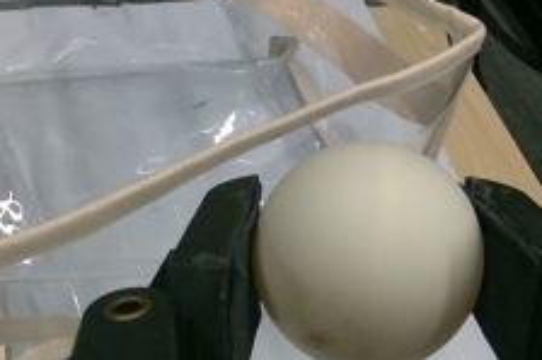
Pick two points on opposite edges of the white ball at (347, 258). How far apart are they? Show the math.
Real size ≈ 3.7 cm
Endpoints: (257, 258), (482, 258)
Size in pixels = 482 − 257 = 225 px
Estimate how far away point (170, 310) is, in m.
0.068
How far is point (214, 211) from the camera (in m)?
0.088
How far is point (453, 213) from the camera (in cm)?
8.5
